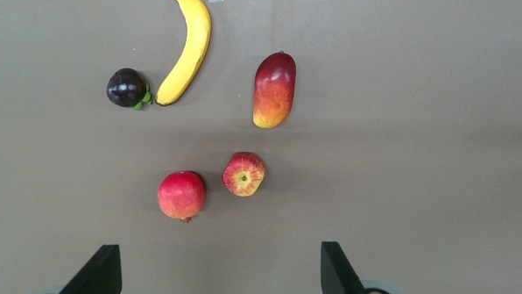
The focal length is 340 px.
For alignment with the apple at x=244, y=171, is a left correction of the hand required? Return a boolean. false
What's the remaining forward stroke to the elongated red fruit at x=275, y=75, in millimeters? The fingertips would draw level with the elongated red fruit at x=275, y=75 after a forward move of 357 mm.
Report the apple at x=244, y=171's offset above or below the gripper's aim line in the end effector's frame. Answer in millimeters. For the arm to point straight at the apple at x=244, y=171, its up/down shift in the end effector's frame is 49 mm down.
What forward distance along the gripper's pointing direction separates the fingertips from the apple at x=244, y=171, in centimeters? The approach-axis offset between the TCP and the apple at x=244, y=171 is 37.3 cm.
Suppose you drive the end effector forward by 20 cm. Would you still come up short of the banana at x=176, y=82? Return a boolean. true
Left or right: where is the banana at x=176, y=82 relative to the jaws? Relative to the gripper, the banana at x=176, y=82 is on the left.
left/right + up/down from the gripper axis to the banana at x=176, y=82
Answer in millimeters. Aligning the claw with the banana at x=176, y=82 in the gripper's frame takes 98 mm to the left and 91 mm up.
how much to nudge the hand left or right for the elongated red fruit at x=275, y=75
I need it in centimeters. The left/right displacement of the elongated red fruit at x=275, y=75 relative to the tool tip is 5.6 cm to the right.
